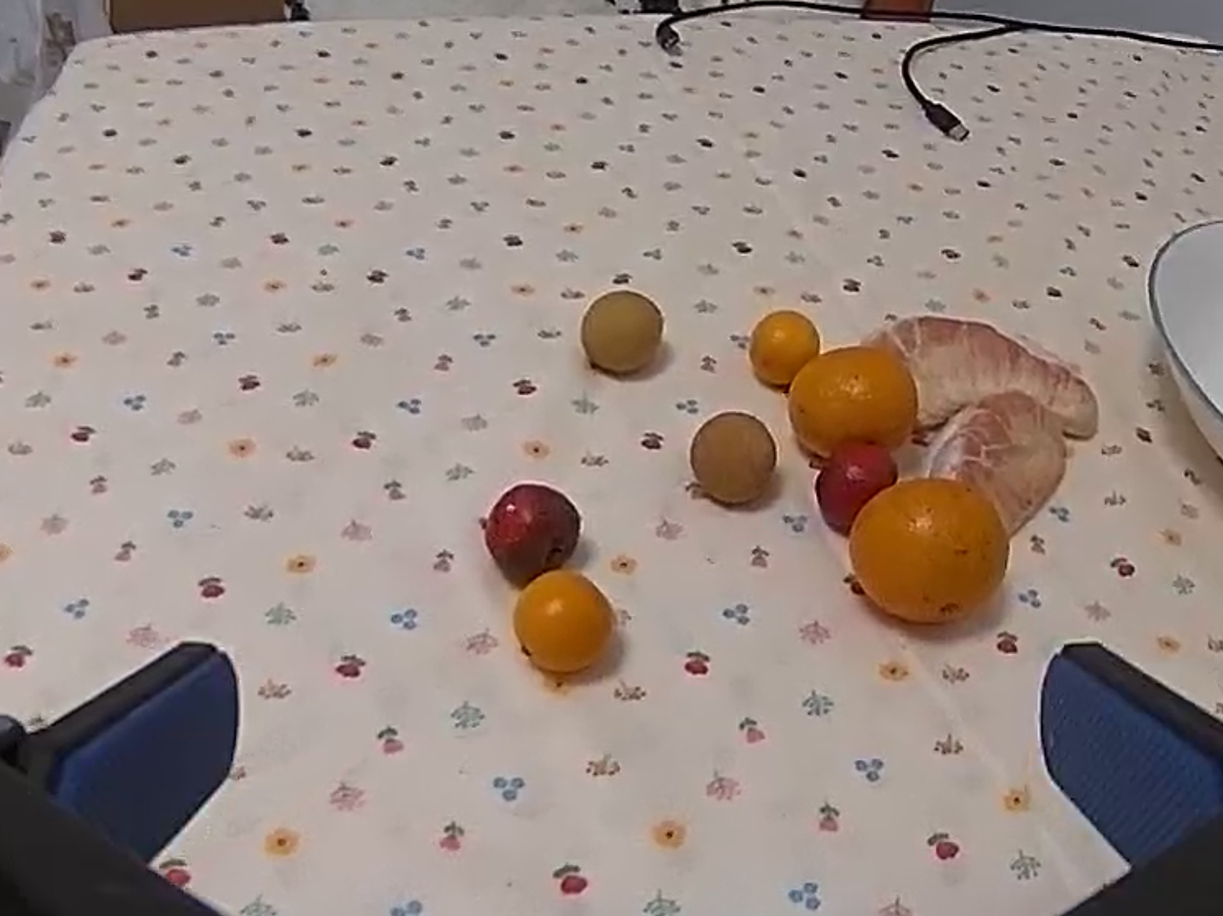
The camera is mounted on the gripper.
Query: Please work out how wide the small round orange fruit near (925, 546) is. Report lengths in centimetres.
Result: About 4.3 centimetres.
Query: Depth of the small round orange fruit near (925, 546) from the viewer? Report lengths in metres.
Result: The small round orange fruit near (925, 546) sits about 0.312 metres away.
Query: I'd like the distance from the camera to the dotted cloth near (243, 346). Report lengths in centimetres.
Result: It's about 39.3 centimetres away.
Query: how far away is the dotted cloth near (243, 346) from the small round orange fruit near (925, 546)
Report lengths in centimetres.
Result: approx 22.9 centimetres
